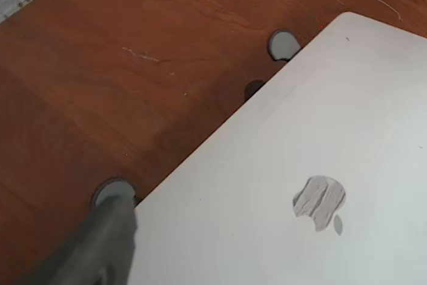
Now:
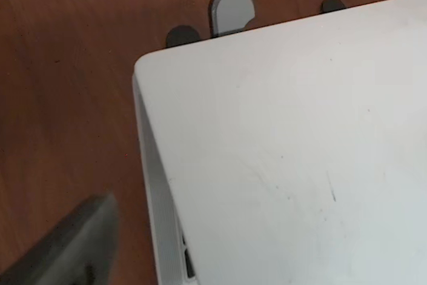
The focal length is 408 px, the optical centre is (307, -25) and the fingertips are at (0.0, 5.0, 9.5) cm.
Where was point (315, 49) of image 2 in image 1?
[191, 189]
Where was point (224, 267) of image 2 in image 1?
out of view
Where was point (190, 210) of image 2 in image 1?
out of view
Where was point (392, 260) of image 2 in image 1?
out of view
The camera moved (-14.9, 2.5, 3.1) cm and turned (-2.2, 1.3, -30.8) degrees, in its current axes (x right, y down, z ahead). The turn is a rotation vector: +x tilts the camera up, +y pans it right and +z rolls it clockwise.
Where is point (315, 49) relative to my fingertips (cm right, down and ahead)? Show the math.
Match in image 1: (191, 189)
Lens distortion: small
Corrected for the turn = (191, 189) rotated by (2.2, -1.3, 30.8) degrees = (94, 81)
Shift in x = 94 - 315 = -221 px
Pixels from centre = 94 - 307 = -213 px
Depth = (focal length · move right - pixels from centre · move ahead) / shift = (408 · (-14.9) - (-213) · 3.1) / (-221) = (-6079.2 - (-660.3)) / (-221) = -5418.9 / (-221) = 24.5 cm
Right of the camera ≈ 0.5 cm
Down from the camera ≈ 4.2 cm
Offset = (right, down, depth) - fingertips = (0.5, 4.2, 24.5) - (0.0, 5.0, 9.5) = (0.5, -0.8, 15.0) cm
Between the fingers? no
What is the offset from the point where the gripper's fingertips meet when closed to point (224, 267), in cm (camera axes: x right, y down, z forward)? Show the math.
Match in image 1: out of view, so can't triangulate
Estimated depth ≈ 14.8 cm
Right of the camera ≈ -3.0 cm
Down from the camera ≈ 9.9 cm
Offset = (right, down, depth) - fingertips = (-3.0, 9.9, 14.8) - (0.0, 5.0, 9.5) = (-3.0, 4.9, 5.3) cm
Between the fingers? no
